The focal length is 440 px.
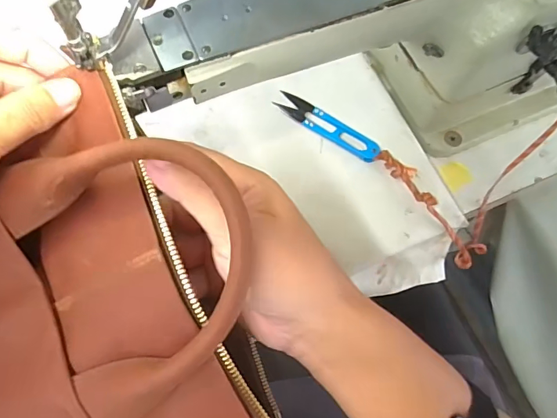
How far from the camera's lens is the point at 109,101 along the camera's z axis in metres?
0.23

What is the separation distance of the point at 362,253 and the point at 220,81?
180 millimetres

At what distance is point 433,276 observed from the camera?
0.41 m

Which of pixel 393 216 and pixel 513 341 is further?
pixel 513 341

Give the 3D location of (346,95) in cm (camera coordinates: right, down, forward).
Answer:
(6.1, -10.3, 39.8)

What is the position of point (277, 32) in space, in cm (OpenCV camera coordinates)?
(-0.1, -10.5, 25.8)

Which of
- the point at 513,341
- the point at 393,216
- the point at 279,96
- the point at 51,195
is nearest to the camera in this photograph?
the point at 51,195

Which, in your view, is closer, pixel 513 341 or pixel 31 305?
pixel 31 305

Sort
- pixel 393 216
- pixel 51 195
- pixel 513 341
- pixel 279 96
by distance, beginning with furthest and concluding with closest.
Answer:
pixel 513 341 → pixel 279 96 → pixel 393 216 → pixel 51 195

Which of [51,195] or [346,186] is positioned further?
[346,186]

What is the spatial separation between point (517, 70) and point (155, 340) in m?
0.33

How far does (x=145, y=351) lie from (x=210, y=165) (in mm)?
93

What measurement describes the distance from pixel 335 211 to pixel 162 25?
198 mm

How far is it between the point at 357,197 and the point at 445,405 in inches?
6.74

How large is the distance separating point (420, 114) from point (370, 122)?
0.140 ft

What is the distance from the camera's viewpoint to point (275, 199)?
231mm

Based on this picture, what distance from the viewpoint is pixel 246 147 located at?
1.261ft

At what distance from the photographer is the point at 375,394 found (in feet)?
0.79

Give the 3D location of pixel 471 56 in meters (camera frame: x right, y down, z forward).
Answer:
(0.132, -0.105, 0.304)

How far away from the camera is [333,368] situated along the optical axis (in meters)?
0.24

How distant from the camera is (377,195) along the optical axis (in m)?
0.37

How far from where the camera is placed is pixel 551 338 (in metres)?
0.65

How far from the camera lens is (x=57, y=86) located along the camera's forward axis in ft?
0.74
